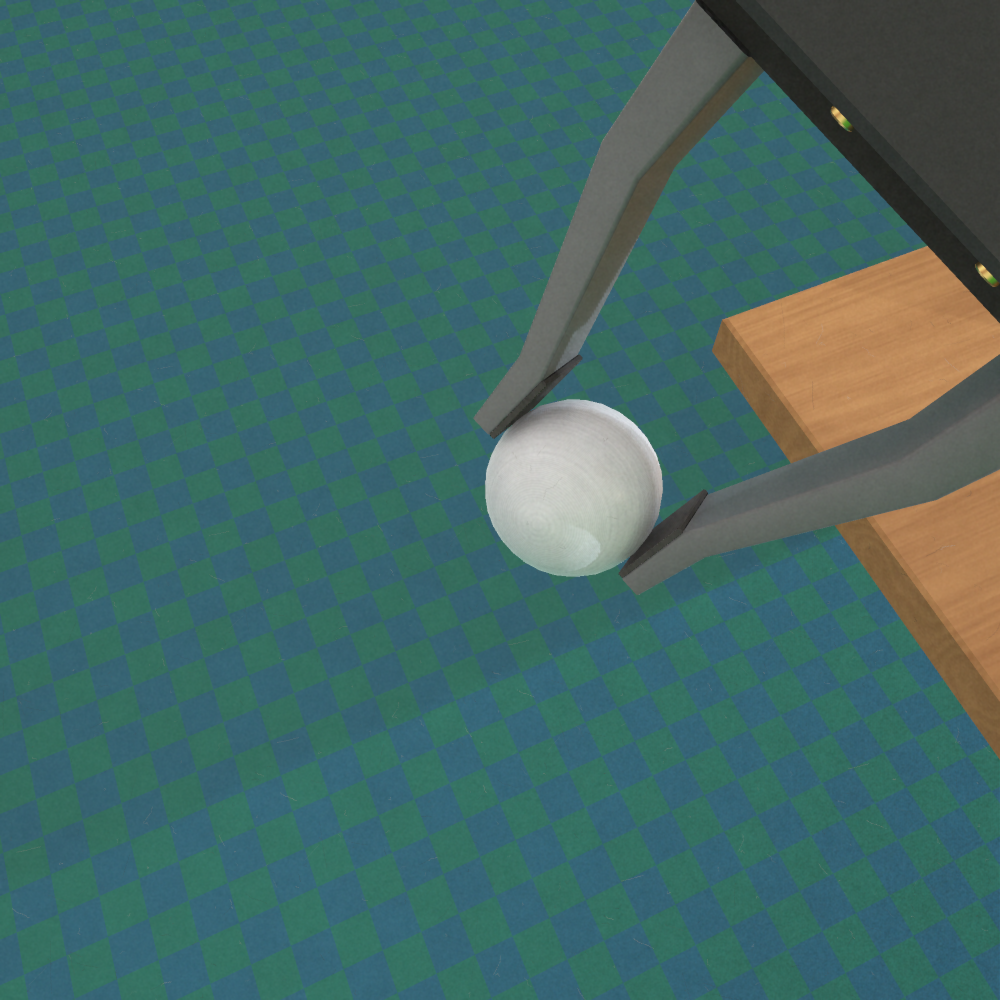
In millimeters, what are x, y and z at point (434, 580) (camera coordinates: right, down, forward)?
(-93, 115, 1306)

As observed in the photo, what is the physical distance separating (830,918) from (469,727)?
0.491 m

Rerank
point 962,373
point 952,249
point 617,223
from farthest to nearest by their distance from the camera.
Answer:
1. point 962,373
2. point 617,223
3. point 952,249

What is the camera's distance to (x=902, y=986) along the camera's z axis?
1059 millimetres

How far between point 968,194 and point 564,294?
3.07 inches

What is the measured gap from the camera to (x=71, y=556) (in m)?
1.319

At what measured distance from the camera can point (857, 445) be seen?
0.637ft

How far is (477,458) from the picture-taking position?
140.7cm

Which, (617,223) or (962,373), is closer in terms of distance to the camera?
(617,223)

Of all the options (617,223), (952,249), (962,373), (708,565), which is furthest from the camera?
(708,565)

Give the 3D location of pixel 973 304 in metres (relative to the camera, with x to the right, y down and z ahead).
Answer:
(0.252, -0.104, 0.488)

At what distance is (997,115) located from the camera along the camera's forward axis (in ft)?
0.431

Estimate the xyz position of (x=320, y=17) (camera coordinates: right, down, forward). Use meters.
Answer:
(-0.381, -1.025, 1.945)

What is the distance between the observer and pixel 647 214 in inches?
7.74

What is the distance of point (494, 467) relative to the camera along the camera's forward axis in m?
0.214

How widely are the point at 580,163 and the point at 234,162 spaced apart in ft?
2.140

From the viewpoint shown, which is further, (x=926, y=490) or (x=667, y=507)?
(x=667, y=507)

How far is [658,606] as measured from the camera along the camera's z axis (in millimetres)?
1289

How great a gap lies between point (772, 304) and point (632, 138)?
340mm

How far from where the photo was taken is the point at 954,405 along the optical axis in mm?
175

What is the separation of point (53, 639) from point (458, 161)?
109.6 cm

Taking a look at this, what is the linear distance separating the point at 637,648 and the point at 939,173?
1.156 m
